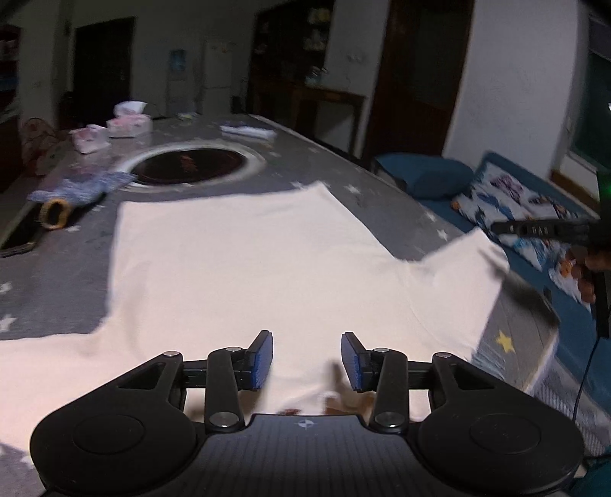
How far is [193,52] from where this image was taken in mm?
3310

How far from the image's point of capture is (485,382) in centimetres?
6.7

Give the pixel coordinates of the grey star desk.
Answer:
(382,179)

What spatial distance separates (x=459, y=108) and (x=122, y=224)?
6.946ft

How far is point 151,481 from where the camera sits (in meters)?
0.03

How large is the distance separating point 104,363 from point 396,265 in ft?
0.89

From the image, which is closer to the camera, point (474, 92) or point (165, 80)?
point (474, 92)

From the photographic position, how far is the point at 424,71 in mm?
1786

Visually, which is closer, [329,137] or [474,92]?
[474,92]

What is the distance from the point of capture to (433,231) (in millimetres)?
386

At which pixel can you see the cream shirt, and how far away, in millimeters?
(244,263), 257 millimeters

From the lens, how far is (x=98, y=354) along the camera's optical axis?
5.90 inches

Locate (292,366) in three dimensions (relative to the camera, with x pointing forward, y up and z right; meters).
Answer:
(0.181, -0.064, -0.010)

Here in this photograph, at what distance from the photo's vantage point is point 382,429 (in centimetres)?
5.6

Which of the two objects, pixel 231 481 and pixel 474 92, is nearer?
pixel 231 481

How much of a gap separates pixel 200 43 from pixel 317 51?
87.01 inches

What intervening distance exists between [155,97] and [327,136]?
10.118ft

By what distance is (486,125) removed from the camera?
1427mm

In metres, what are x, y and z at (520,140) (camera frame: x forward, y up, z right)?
(1.253, 0.800, 1.324)
